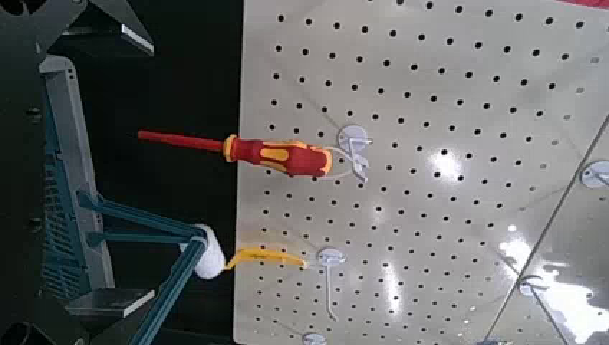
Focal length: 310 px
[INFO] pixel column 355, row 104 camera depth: 34.7 cm.
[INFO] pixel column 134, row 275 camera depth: 49.3 cm.
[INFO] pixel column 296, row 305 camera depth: 48.1 cm.
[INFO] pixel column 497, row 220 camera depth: 39.2 cm.
